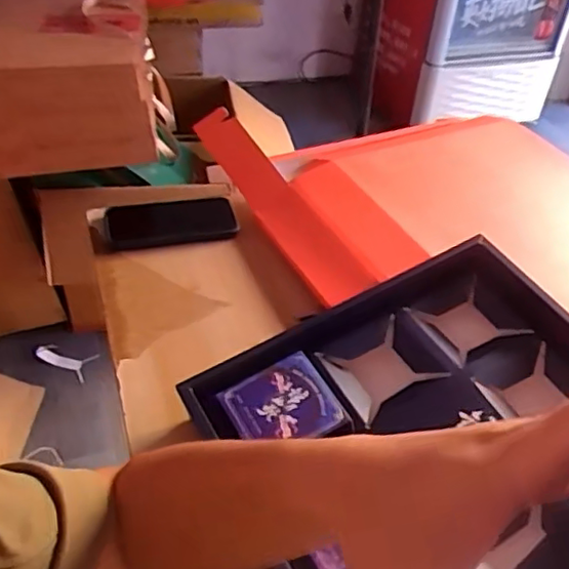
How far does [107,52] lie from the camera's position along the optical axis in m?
1.15

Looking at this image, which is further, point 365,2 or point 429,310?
point 365,2

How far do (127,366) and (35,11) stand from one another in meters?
0.95

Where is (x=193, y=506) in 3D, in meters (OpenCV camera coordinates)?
(-0.055, 0.134, 0.393)

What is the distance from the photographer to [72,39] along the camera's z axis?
47.20 inches

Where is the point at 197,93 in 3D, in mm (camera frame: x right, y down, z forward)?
(-228, -504, 1707)

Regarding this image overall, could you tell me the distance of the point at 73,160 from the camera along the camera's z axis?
1.25 metres

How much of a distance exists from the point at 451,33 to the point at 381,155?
149.9 centimetres

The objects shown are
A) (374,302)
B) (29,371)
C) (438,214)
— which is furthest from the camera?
(29,371)

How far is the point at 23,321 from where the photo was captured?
5.096 feet

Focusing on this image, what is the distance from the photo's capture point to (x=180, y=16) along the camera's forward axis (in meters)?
1.90

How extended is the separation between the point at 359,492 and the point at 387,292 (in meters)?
0.35

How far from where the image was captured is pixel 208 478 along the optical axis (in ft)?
1.23

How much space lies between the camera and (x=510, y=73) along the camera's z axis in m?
2.27

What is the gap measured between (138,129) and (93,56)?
0.471ft

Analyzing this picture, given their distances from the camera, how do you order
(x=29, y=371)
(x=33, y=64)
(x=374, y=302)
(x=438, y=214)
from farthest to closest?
(x=29, y=371), (x=33, y=64), (x=438, y=214), (x=374, y=302)

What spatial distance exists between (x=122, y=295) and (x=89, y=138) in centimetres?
60.6

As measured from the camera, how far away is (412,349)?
1.957 feet

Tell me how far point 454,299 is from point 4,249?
110.6 centimetres

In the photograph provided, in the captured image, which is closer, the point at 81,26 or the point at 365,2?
the point at 81,26

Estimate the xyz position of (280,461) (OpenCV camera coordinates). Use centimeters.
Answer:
(-0.2, 8.7, 31.5)

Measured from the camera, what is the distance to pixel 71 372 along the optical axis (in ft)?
5.13

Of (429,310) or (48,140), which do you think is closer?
(429,310)
